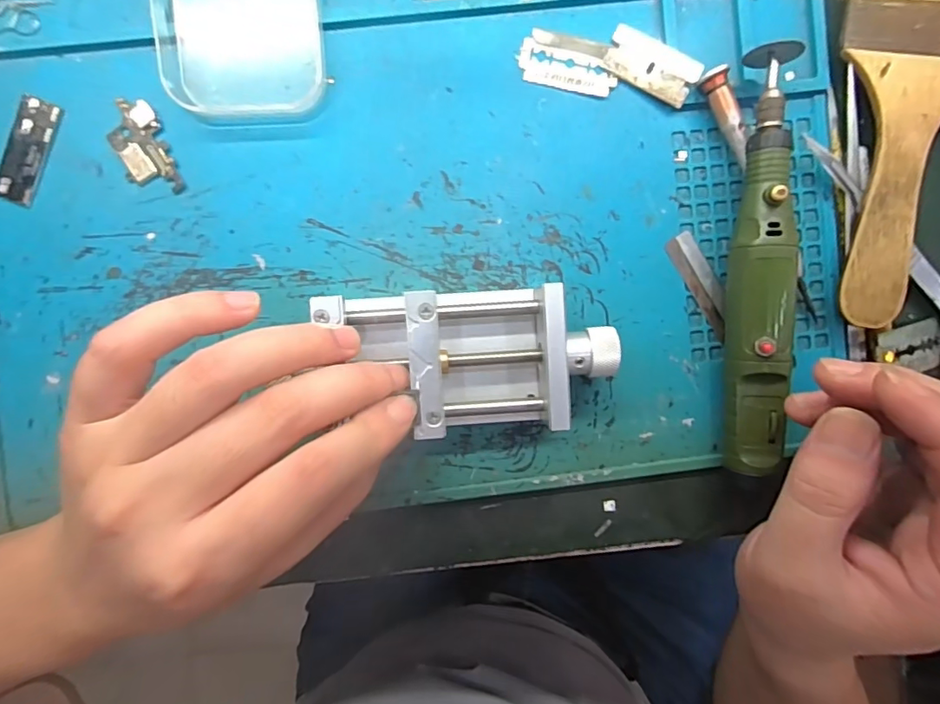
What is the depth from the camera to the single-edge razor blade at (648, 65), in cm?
21.7
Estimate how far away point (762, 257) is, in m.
0.20
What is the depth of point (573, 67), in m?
0.21
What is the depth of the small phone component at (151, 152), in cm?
21.2
